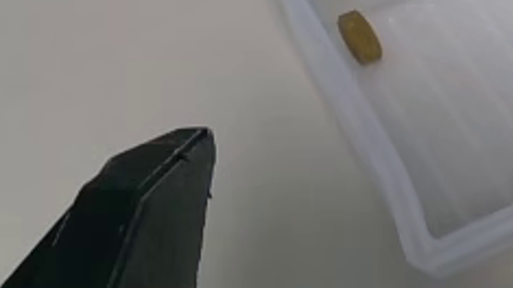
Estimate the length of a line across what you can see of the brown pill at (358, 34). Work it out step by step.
Actual span ≈ 1.6 cm
Edge pixels: (348, 14), (372, 63)
Span in the image = √((372 - 348)² + (63 - 14)²) = 55 px
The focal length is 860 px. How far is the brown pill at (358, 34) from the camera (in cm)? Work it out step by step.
Distance = focal length × actual span / span in the image = 860 × 1.6 / 55 = 25.0 cm
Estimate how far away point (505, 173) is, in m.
0.23
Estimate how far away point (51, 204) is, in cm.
22.8
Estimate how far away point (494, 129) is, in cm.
23.6
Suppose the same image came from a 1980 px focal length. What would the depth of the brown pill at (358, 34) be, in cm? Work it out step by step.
Distance = focal length × actual span / span in the image = 1980 × 1.6 / 55 = 57.6 cm
